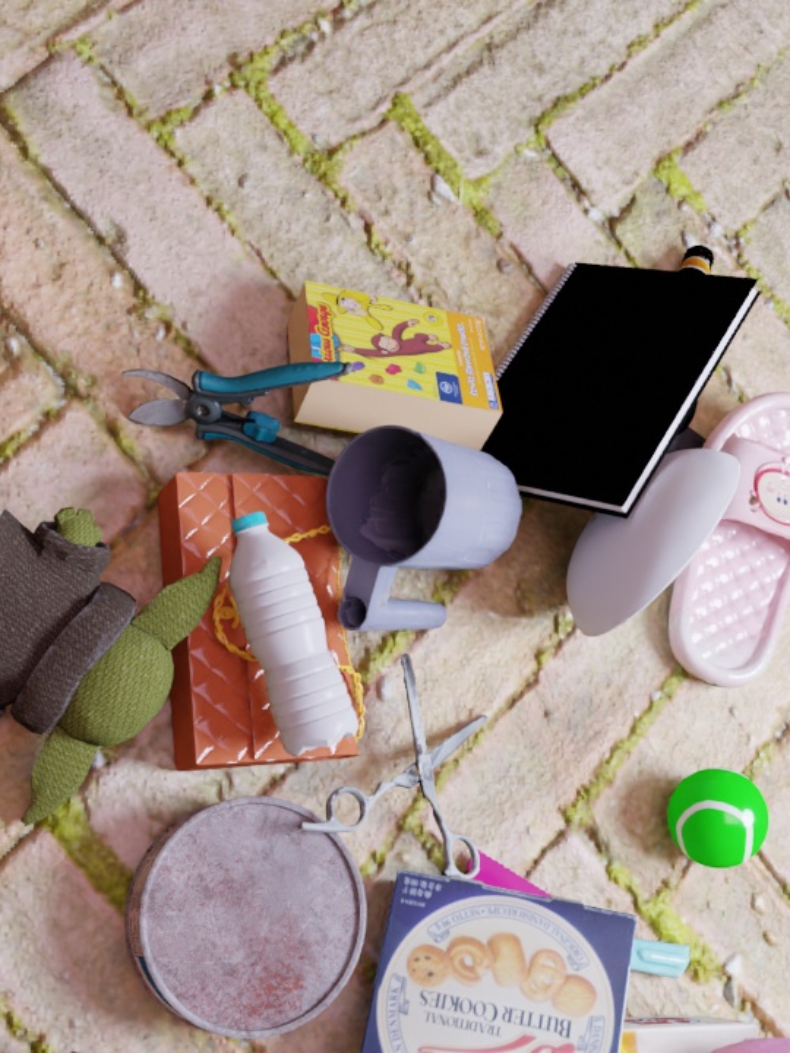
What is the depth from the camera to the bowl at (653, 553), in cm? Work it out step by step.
Opposite edges: (572, 616), (733, 455)
Physical span across the line of sight ≈ 14.7 cm
Span in pixels = sqrt((733 - 572)^2 + (616 - 455)^2) = 228 px
Focal length ≈ 1340 px
Depth = focal length * physical span / span in pixels = 1340 * 14.7 / 228 = 86.4 cm
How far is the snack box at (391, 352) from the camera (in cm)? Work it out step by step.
Opposite edges: (289, 353), (497, 387)
Physical span across the line of sight ≈ 13.7 cm
Span in pixels = sqrt((497 - 289)^2 + (387 - 353)^2) = 211 px
Depth = focal length * physical span / span in pixels = 1340 * 13.7 / 211 = 87.0 cm
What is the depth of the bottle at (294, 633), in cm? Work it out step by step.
Opposite edges: (245, 514), (325, 748)
Physical span across the line of sight ≈ 13.9 cm
Span in pixels = sqrt((325 - 245)^2 + (748 - 514)^2) = 247 px
Depth = focal length * physical span / span in pixels = 1340 * 13.9 / 247 = 75.4 cm
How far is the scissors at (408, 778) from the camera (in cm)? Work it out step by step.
Opposite edges: (409, 656), (305, 830)
Physical span across the line of sight ≈ 12.3 cm
Span in pixels = sqrt((409 - 305)^2 + (830 - 656)^2) = 203 px
Depth = focal length * physical span / span in pixels = 1340 * 12.3 / 203 = 81.2 cm
